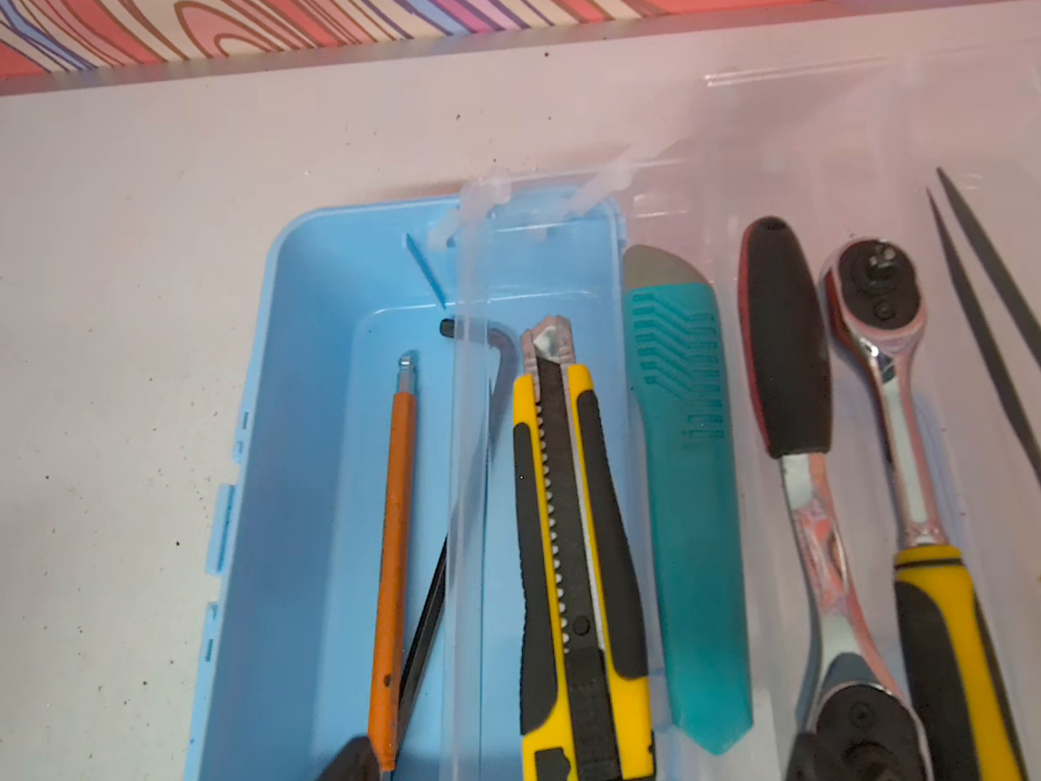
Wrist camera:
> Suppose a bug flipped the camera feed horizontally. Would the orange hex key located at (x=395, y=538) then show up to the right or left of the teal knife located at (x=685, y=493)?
Right
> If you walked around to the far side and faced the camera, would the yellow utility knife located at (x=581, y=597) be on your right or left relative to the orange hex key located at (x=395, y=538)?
Left
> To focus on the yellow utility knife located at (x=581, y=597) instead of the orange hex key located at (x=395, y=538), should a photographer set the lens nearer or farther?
Nearer
